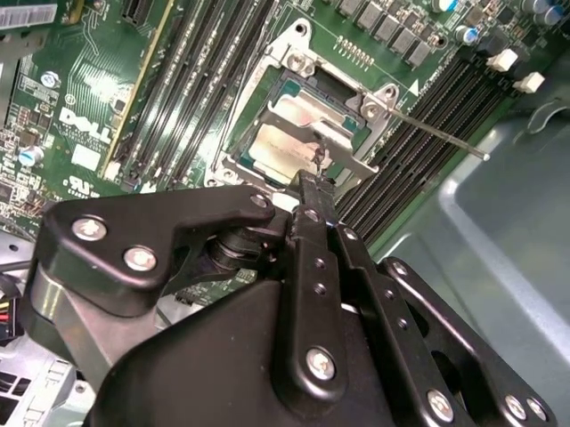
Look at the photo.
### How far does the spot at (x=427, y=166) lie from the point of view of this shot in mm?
206

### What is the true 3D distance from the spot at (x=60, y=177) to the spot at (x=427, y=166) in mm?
212

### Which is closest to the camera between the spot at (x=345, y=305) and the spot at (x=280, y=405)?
spot at (x=280, y=405)

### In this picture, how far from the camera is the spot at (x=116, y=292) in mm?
64

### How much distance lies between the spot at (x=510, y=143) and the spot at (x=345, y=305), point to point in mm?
152

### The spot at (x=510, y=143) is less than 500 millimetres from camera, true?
yep

